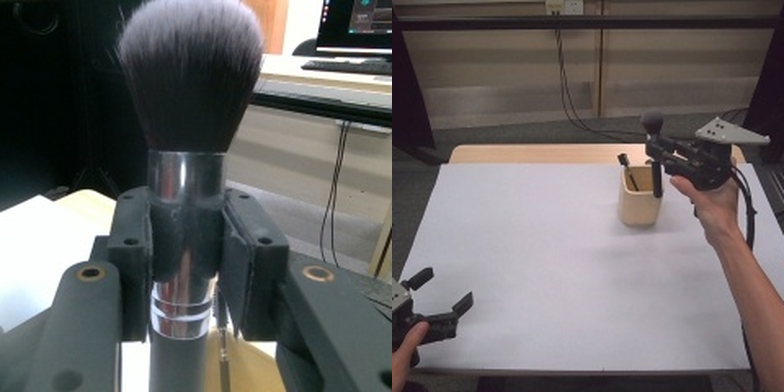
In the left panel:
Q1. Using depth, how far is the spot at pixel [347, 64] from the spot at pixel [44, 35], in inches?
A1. That's roughly 45.4 inches.

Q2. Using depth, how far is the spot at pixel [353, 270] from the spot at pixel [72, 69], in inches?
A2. That's roughly 55.1 inches.

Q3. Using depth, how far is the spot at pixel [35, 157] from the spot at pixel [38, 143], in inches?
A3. That's roughly 2.3 inches.

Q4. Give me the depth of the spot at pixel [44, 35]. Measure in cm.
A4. 122.6 centimetres or so.

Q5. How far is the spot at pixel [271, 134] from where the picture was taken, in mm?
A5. I'd say 1467 millimetres.

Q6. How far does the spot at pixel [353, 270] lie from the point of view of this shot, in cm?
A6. I'd estimate 153.6 centimetres.

